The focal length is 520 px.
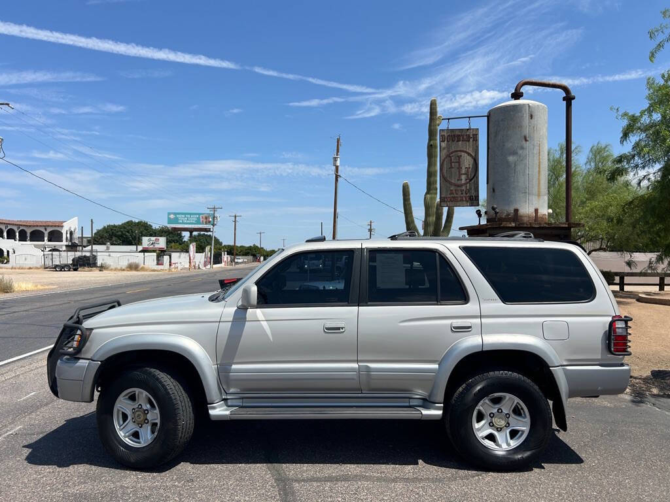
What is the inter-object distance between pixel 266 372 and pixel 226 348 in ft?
1.24

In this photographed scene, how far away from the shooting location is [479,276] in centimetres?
440

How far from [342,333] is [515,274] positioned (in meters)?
1.56

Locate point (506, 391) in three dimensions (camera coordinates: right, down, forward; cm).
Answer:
(137, 112, 420)

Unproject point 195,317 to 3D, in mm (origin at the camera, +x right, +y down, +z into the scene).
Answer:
(-1136, 548, 4285)

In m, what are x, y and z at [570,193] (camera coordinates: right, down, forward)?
(4.57, -1.12, 10.19)

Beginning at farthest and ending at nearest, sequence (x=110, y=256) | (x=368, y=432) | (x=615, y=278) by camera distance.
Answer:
(x=110, y=256) → (x=615, y=278) → (x=368, y=432)

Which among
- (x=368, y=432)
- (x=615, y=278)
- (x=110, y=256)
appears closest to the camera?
(x=368, y=432)

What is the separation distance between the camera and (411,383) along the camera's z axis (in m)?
4.20

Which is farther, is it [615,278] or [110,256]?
[110,256]

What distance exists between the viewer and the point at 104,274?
50438 mm

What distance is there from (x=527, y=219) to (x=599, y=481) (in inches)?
243

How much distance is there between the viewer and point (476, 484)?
13.0 ft

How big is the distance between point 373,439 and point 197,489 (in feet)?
5.74

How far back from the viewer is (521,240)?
4.61m

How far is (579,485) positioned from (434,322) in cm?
159

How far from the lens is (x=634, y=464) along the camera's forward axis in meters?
4.30

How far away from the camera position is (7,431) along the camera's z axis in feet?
16.5

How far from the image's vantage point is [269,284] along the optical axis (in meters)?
4.46

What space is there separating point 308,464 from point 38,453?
2324 mm

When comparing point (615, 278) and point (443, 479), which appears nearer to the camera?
point (443, 479)

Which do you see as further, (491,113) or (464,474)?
(491,113)

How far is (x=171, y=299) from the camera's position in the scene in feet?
16.9
